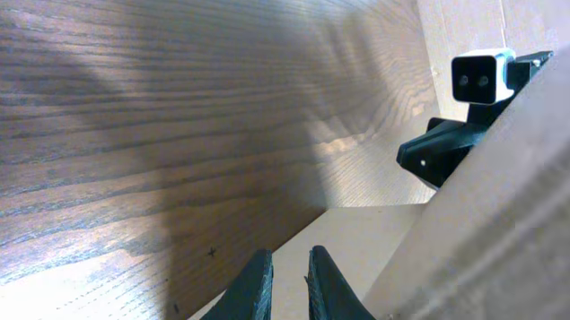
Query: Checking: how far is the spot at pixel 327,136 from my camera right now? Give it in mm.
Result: Approx. 332 mm.
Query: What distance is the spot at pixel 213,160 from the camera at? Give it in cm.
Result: Approx. 20.8 cm.
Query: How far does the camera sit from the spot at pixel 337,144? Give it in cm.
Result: Approx. 34.8 cm.
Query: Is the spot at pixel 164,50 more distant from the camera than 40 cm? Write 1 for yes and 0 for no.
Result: 0
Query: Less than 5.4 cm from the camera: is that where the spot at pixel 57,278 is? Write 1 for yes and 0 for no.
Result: 0
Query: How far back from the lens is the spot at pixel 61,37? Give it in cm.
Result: Approx. 14.6 cm.
